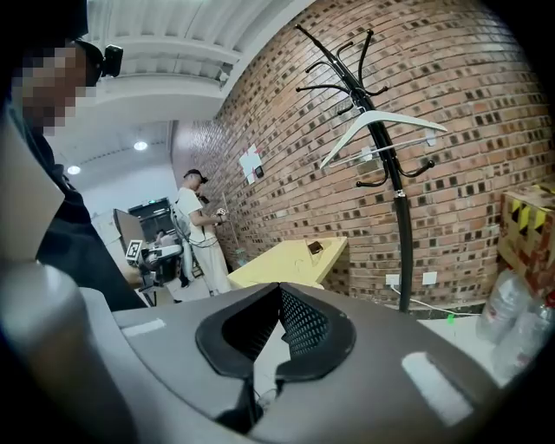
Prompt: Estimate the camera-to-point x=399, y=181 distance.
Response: 33.3 centimeters

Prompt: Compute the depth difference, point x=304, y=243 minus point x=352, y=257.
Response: 14.8 centimeters

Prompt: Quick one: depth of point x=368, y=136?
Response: 52.2 centimeters

